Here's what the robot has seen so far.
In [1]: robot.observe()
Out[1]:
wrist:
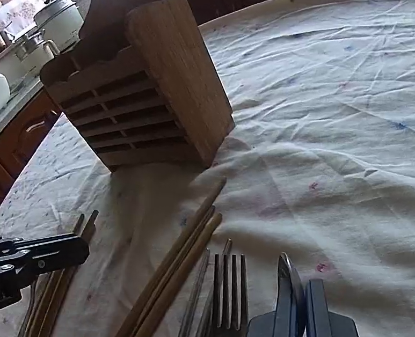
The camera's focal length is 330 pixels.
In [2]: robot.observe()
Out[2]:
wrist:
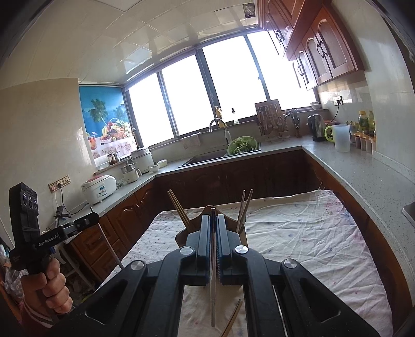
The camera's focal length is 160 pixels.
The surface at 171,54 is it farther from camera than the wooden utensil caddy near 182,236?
yes
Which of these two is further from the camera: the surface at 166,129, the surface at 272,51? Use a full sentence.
Of the pair the surface at 166,129 and the surface at 272,51, the one farther out is the surface at 166,129.
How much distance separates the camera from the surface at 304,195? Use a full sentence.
The range from the camera to the surface at 304,195 is 540 mm.
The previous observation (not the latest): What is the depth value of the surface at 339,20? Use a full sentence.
Looking through the camera, the surface at 339,20 is about 396 mm away.
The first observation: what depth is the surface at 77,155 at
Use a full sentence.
The depth at the surface at 77,155 is 450 mm.
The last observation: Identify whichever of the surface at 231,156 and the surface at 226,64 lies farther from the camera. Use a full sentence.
Of the surface at 231,156 and the surface at 226,64, the one sitting further away is the surface at 226,64.
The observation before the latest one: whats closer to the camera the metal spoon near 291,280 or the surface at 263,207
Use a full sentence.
Of the two, the metal spoon near 291,280 and the surface at 263,207, the one nearest the camera is the metal spoon near 291,280.
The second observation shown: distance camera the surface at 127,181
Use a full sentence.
The camera sees the surface at 127,181 at a depth of 1577 mm.
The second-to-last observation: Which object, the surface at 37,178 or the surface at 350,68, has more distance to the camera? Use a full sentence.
Of the surface at 37,178 and the surface at 350,68, the more distant from the viewpoint is the surface at 37,178.
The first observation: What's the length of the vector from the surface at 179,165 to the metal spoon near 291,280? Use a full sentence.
The distance separating the surface at 179,165 and the metal spoon near 291,280 is roughly 196 mm.
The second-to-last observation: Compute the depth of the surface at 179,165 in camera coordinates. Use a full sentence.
The surface at 179,165 sits 293 mm from the camera.
